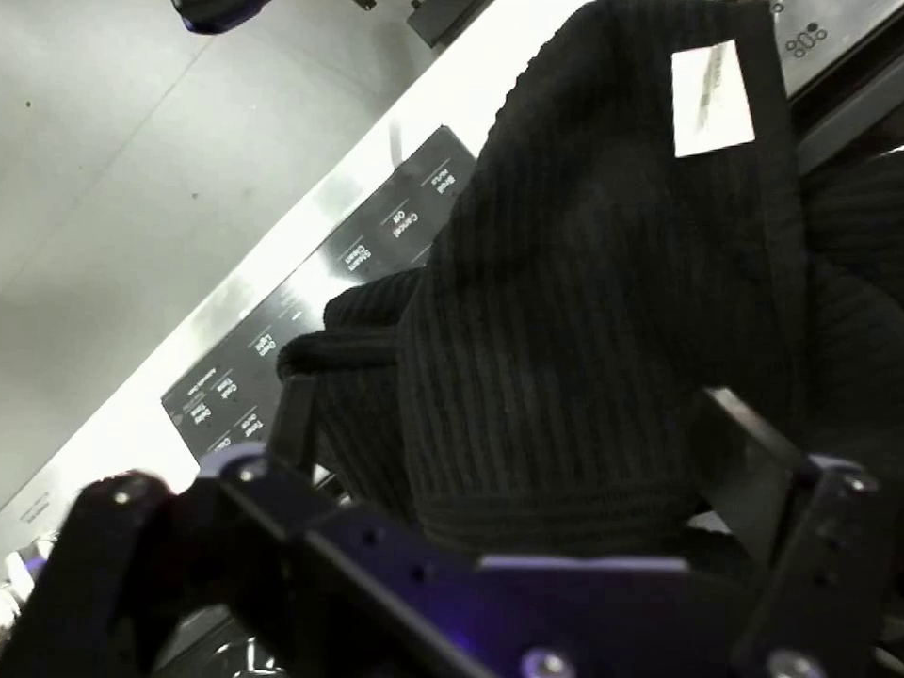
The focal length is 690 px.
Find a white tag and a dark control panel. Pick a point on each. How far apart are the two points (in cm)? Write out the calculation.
White tag: pixel (712, 99), depth: about 26.7 cm
Dark control panel: pixel (379, 230), depth: about 37.8 cm
Gap across the image: about 13.3 cm
Depth gap = 37.8 - 26.7 = 11.1 cm
Total distance = sqrt(gap across the image^2 + depth gap^2) = sqrt(13.3^2 + 11.1^2) = 17.3 cm
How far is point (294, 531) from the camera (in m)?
0.09
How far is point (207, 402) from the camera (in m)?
0.43
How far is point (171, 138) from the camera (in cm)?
133.6
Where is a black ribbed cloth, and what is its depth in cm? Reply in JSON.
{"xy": [576, 329], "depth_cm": 24.8}
